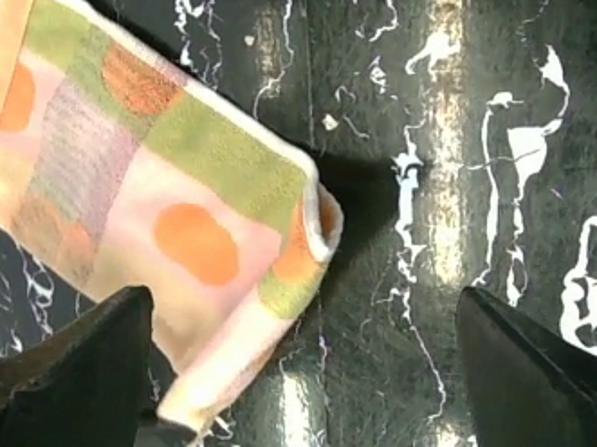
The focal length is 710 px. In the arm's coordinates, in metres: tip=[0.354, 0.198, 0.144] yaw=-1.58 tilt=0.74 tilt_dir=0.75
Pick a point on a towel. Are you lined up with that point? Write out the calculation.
Towel: pixel (116, 168)
Spot straight below the gripper: (500, 153)
Error right in the image ≈ -0.182 m
Error up in the image ≈ -0.030 m
Image right, in the arm's axes = (cos(yaw), sin(yaw)) = (cos(-1.58), sin(-1.58)) = (-0.009, -1.000)
Image up, in the arm's axes = (-sin(yaw), cos(yaw)) = (1.000, -0.009)
Move = error right · image right + error up · image up = -0.182 · (-0.009, -1.000) + (-0.030) · (1.000, -0.009) = (-0.028, 0.182) m
Goal = tip + move = (0.354, 0.198) + (-0.028, 0.182) = (0.326, 0.380) m
Length of the move = √((-0.028)² + 0.182²) = 0.184 m
Lined up (within 0.02 m)? 0.184 ≥ 0.02, so no
